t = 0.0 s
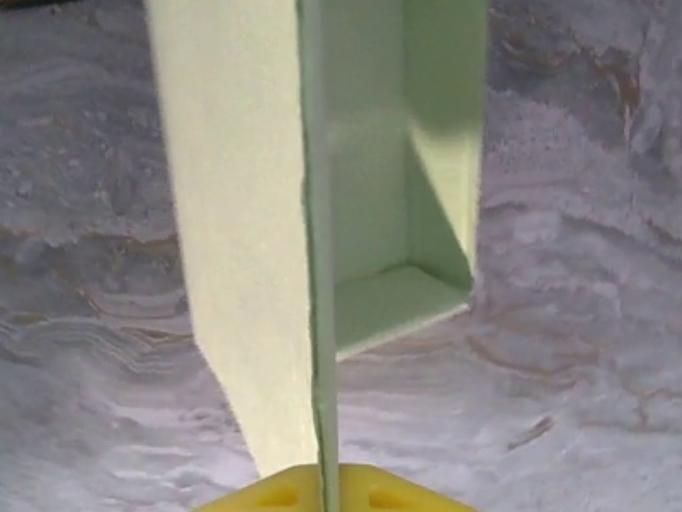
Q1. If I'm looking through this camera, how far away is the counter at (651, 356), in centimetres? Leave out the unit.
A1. 30.7

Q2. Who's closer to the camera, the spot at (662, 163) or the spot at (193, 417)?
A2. spot at (193, 417)

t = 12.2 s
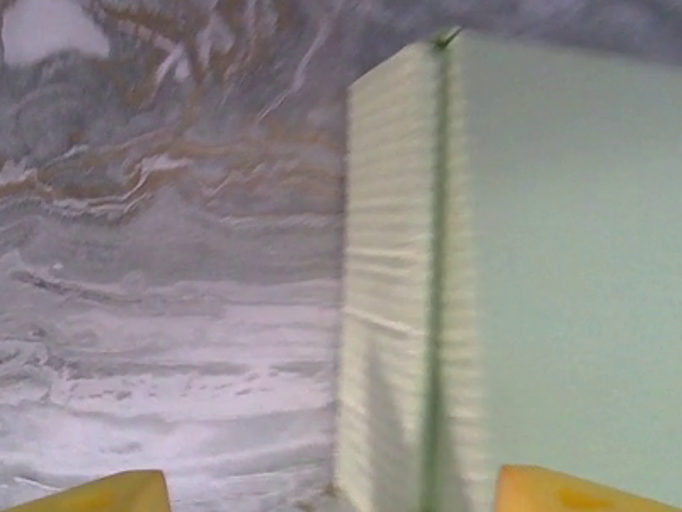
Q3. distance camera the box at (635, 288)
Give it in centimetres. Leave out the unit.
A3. 13.5

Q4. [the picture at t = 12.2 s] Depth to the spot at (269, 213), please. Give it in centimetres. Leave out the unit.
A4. 16.1

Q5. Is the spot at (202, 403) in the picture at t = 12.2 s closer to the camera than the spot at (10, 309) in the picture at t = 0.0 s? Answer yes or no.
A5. yes

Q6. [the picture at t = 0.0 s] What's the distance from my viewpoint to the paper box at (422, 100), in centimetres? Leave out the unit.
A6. 25.7

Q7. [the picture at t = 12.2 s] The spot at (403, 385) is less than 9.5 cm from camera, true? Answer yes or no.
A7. no

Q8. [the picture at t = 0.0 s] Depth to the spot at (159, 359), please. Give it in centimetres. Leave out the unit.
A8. 27.8

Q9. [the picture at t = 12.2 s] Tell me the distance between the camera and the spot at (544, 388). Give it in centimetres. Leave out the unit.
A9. 12.4

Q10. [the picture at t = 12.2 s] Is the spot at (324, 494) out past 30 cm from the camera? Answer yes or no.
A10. no

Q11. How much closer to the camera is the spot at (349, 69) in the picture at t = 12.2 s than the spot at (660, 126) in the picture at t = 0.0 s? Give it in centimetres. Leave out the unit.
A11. 15.8

